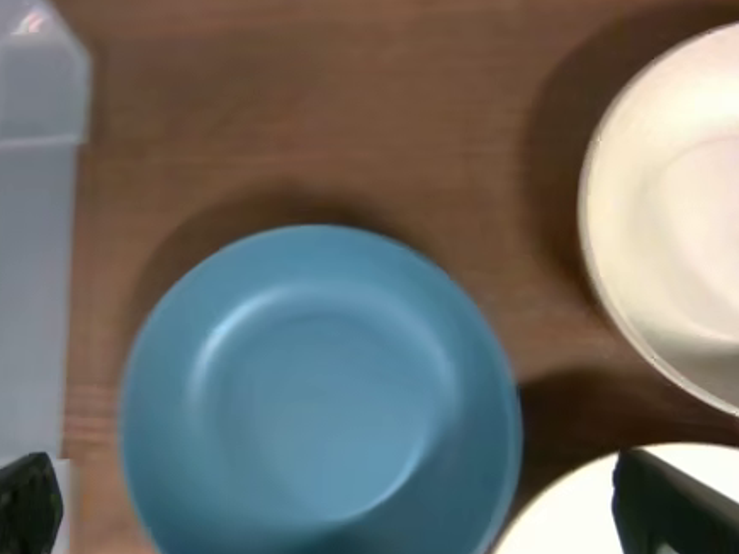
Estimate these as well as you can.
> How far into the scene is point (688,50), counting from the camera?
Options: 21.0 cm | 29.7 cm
29.7 cm
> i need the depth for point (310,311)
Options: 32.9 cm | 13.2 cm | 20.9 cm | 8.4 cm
32.9 cm
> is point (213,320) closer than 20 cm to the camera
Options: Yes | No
No
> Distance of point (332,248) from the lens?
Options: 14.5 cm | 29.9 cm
29.9 cm
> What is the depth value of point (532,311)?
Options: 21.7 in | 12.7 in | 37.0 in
12.7 in
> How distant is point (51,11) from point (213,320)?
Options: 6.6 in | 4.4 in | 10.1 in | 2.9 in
10.1 in
